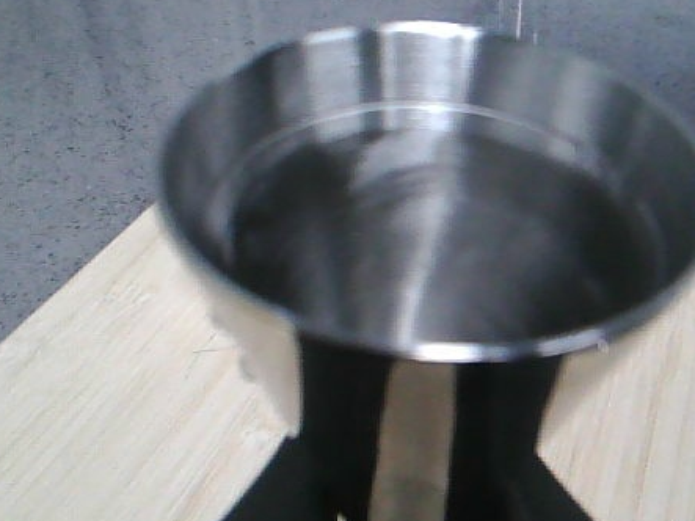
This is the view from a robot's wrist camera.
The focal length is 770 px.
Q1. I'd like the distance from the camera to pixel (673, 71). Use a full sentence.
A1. The camera sees pixel (673, 71) at a depth of 0.45 meters.

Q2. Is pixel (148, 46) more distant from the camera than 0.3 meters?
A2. yep

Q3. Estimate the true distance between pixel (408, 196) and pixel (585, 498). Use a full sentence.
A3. A straight line from pixel (408, 196) to pixel (585, 498) would be 0.15 meters long.

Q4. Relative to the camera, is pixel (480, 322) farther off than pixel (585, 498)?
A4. nope

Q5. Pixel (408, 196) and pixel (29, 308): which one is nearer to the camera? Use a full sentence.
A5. Of pixel (408, 196) and pixel (29, 308), the camera is closer to pixel (408, 196).

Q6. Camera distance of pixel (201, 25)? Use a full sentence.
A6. Pixel (201, 25) lies at roughly 0.53 meters from the camera.

